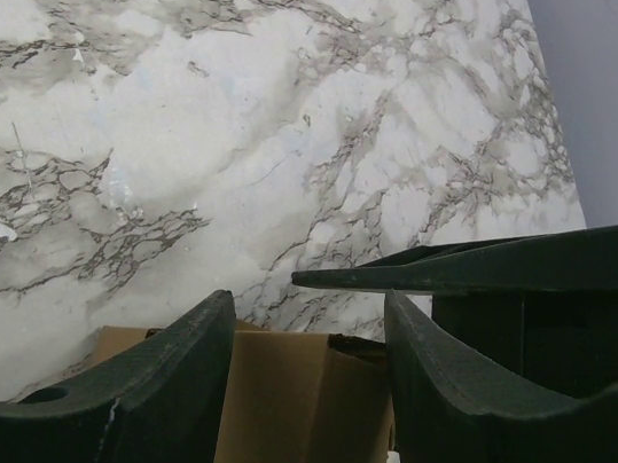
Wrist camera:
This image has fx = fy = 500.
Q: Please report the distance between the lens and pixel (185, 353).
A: 99 mm.
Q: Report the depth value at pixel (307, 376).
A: 122 mm.
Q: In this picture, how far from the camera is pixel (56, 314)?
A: 208 mm.
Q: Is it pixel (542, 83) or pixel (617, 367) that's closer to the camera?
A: Pixel (617, 367).
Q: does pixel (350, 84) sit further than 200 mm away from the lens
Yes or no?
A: Yes.
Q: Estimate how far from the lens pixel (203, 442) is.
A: 112 mm.
